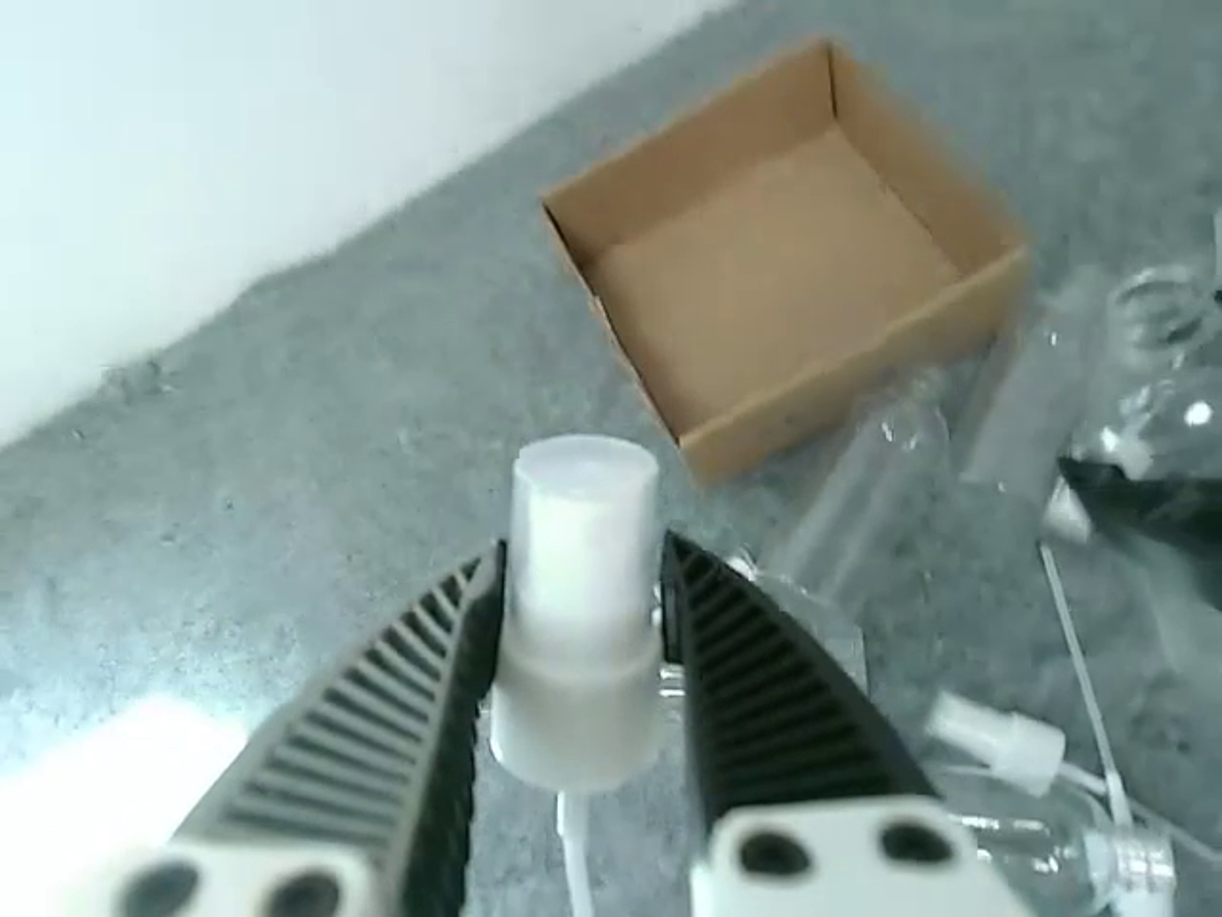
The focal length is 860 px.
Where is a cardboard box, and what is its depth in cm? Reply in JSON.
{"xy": [783, 251], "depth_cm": 44.0}
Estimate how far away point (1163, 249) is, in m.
0.366
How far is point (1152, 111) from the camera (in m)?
0.388
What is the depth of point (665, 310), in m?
0.445
